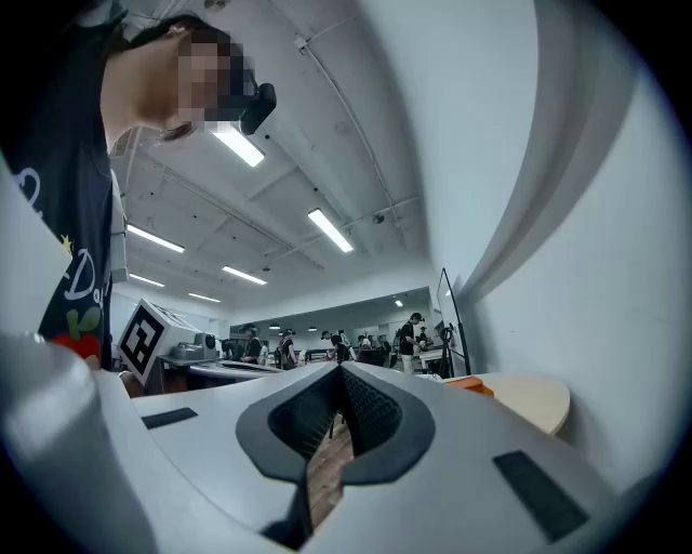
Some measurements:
What is the distance between the surface at <363, 272> and the box seen at <467, 382>, measured point to point (meters)?
3.70
is the box seen at <467, 382> further away than 2 metres from cam
Write 1 for yes and 0 for no.
0
distance the surface at <396, 281> and the surface at <236, 148>
(Unit: meters)
3.76
Range to the surface at <480, 356> (meters)?
1.50
Hey, which is nearer the camera, the surface at <317, 174> or the surface at <396, 281>?
surface at <317, 174>
What depth would a depth sensor at the camera report for the surface at <389, 266> (meters)?
4.00
